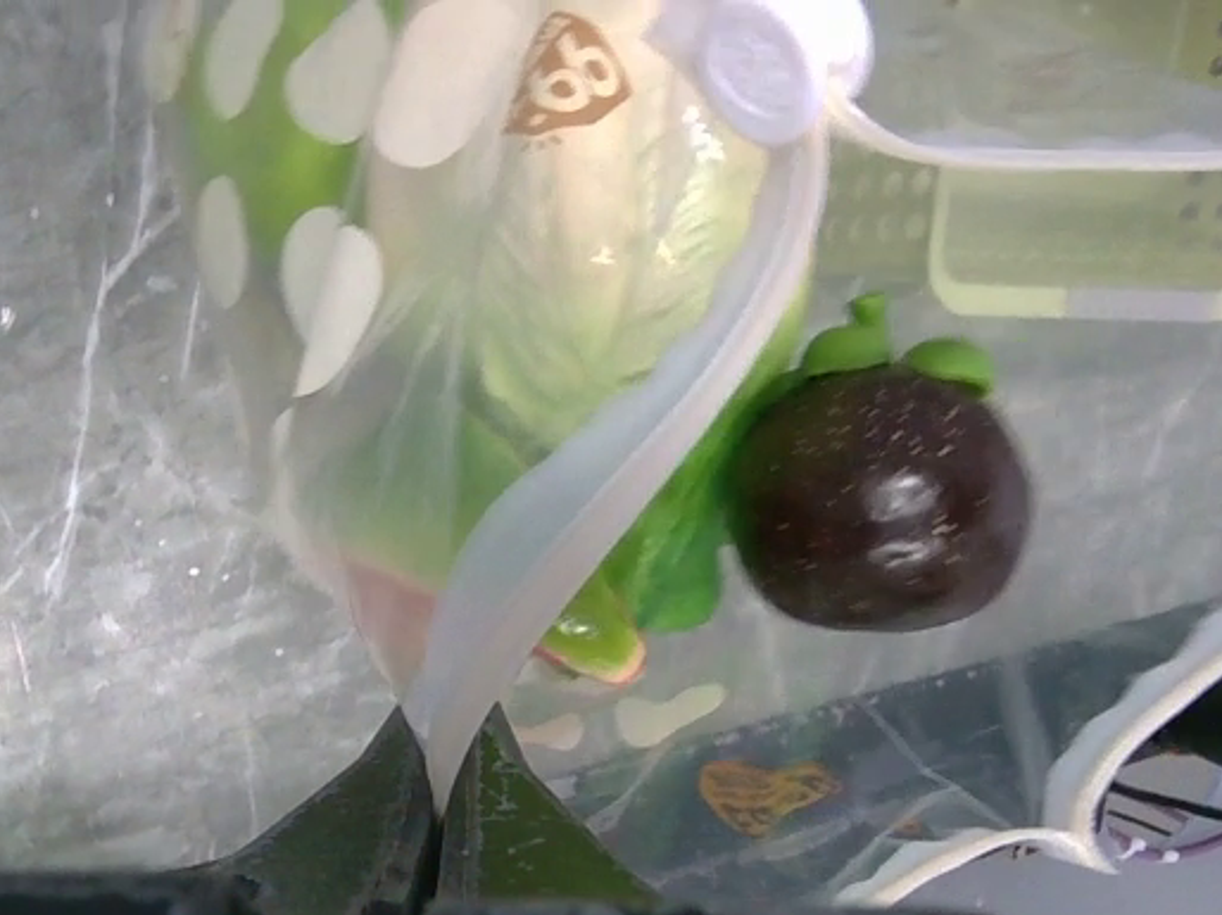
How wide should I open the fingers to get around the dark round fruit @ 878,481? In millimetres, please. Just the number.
59
